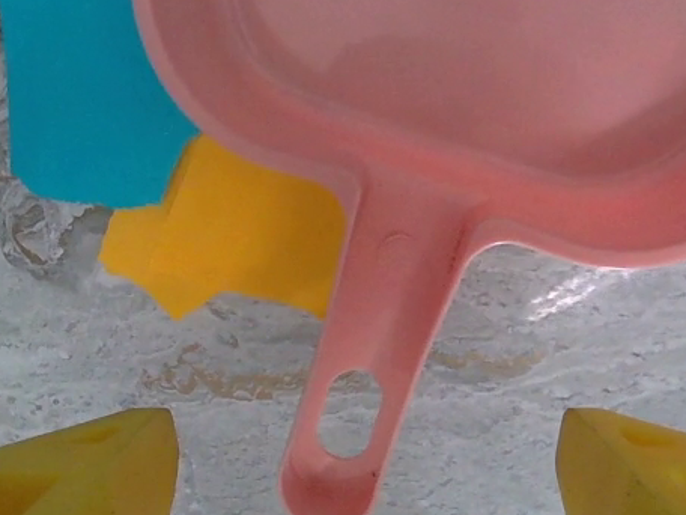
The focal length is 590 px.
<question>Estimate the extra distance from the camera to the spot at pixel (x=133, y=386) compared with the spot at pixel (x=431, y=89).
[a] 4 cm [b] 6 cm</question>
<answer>[b]</answer>
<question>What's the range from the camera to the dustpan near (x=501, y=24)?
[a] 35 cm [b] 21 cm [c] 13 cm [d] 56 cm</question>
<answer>[c]</answer>
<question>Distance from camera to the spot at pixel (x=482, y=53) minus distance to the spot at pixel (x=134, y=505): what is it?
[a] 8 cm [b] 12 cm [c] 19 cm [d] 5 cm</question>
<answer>[d]</answer>
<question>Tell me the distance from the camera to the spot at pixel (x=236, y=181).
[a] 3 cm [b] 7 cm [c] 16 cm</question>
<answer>[c]</answer>
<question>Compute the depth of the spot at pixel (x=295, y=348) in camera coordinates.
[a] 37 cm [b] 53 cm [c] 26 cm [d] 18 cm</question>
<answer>[d]</answer>
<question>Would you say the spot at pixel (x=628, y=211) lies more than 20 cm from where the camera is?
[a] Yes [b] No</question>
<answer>[b]</answer>
